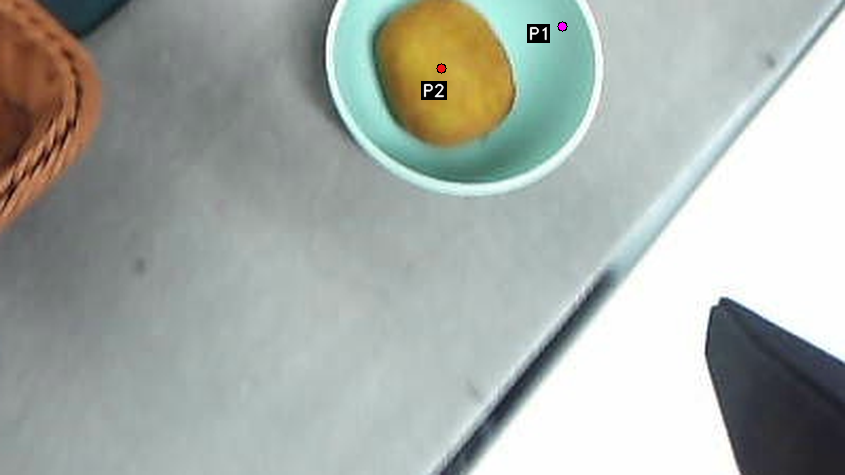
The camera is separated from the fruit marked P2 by 0.42 m.
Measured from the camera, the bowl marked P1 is 0.44 m away.
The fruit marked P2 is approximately 0.06 m in width.
